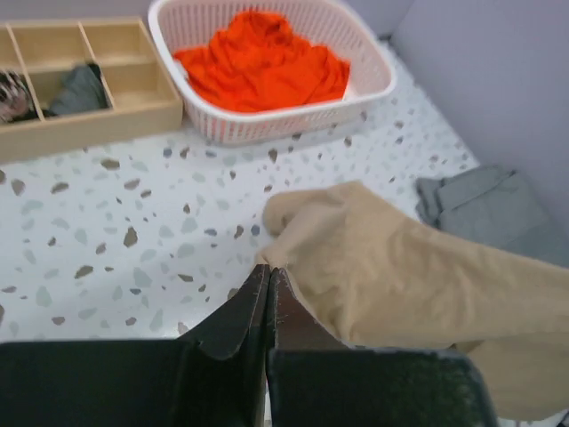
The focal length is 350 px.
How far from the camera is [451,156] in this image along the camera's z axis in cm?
64.9

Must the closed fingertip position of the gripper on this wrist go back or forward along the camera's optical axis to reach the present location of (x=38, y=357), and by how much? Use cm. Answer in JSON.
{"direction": "back", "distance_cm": 11.6}

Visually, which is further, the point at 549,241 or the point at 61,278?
the point at 549,241

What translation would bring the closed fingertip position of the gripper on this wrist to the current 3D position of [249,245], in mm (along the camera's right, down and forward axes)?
(-43, 12, 290)

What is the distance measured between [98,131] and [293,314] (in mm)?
414

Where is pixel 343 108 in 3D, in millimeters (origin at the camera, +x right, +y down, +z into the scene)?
(78, -159, 507)

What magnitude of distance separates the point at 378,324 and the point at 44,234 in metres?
0.370

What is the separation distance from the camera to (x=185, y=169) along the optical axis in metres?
0.457

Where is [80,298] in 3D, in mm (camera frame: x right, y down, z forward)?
(-215, 84, 352)

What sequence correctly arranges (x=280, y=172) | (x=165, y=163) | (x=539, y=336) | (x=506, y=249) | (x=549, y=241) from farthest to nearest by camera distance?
(x=549, y=241) → (x=506, y=249) → (x=280, y=172) → (x=165, y=163) → (x=539, y=336)

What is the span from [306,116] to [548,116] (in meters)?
0.437

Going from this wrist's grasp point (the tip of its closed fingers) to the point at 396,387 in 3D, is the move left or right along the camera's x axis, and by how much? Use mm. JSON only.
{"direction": "right", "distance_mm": 18}

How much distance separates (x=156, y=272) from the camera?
38.7 centimetres

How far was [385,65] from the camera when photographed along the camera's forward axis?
56.6 cm

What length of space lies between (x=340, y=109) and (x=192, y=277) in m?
0.318

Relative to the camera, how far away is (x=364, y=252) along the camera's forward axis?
16.29 inches

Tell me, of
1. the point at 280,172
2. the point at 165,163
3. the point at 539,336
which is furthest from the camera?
the point at 280,172

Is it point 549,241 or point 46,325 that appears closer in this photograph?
point 46,325

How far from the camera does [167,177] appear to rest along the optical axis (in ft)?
1.458

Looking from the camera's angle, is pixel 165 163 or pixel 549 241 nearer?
pixel 165 163

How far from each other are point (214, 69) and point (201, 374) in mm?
541

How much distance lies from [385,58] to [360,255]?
1.164 ft

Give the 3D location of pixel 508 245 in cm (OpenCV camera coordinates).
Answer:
(34.9, 4.7, 55.1)

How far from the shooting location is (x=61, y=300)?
0.346 meters

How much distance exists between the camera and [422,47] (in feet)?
2.450

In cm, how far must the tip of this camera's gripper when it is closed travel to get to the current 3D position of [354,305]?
25.8

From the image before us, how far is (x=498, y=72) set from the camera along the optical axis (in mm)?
638
